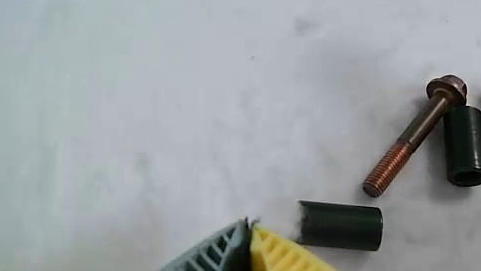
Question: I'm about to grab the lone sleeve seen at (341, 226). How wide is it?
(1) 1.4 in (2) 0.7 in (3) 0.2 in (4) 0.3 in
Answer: (2)

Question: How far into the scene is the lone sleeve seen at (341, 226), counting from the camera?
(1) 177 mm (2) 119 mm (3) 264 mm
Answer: (1)

